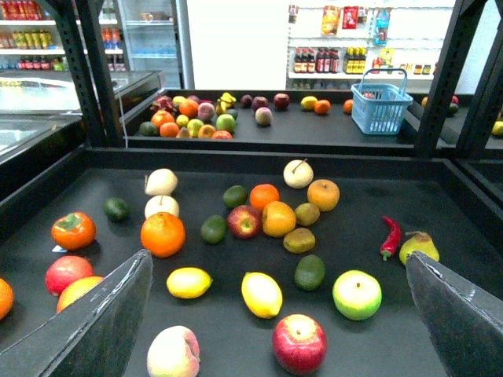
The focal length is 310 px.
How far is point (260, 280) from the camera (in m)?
0.56
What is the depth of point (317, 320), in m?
0.56
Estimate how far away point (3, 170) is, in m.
0.80
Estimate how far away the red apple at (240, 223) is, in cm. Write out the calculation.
True size ≈ 7.6 cm
Endpoints: (230, 229), (259, 214)
Size in pixels = sqrt((259 - 230)^2 + (229 - 214)^2) = 33 px
Distance = focal length * true size / size in pixels = 310 * 7.6 / 33 = 71.4 cm
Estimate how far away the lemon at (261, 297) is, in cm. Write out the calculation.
True size ≈ 7.8 cm
Endpoints: (261, 272), (261, 318)
Size in pixels = 318 - 272 = 46 px
Distance = focal length * true size / size in pixels = 310 * 7.8 / 46 = 52.6 cm
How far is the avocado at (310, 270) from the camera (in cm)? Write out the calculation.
True size ≈ 7.3 cm
Endpoints: (304, 289), (316, 255)
Size in pixels = sqrt((316 - 304)^2 + (289 - 255)^2) = 36 px
Distance = focal length * true size / size in pixels = 310 * 7.3 / 36 = 62.9 cm
